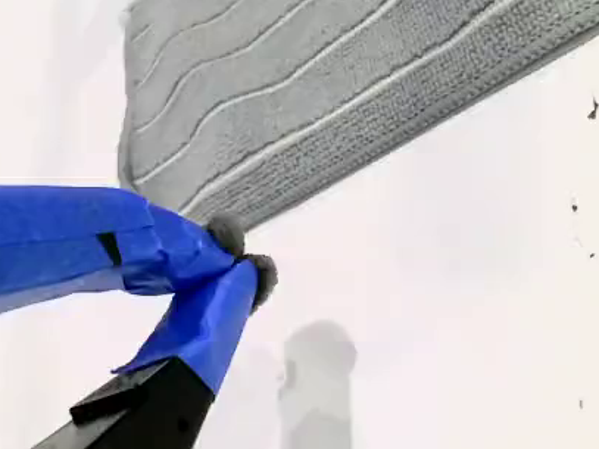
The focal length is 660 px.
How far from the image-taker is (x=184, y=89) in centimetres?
24.6

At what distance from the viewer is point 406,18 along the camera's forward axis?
17.6 cm

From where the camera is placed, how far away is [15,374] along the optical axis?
254 mm

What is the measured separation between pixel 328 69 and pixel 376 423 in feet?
0.326

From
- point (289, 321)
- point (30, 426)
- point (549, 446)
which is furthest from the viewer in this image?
point (30, 426)

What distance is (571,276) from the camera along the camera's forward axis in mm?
125

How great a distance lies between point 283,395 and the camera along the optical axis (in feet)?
0.540

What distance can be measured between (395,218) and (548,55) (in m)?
0.049

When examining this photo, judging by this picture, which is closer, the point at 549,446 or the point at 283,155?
the point at 549,446

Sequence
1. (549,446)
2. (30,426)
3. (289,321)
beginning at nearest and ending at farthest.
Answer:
(549,446) < (289,321) < (30,426)

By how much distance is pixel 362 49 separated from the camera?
18.4 cm

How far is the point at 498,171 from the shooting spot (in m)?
0.142

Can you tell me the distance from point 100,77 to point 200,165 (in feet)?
0.381

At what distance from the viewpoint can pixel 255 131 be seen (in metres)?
0.204

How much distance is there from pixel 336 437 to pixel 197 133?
11.9 centimetres

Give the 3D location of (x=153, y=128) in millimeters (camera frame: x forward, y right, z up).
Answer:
(252, -56, 37)

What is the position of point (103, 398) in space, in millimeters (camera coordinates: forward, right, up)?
(93, -27, -24)

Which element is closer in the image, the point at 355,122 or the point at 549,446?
the point at 549,446

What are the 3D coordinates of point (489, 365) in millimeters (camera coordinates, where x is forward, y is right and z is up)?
(131, 37, -27)

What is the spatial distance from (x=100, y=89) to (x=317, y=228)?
171mm

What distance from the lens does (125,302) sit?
0.221 m
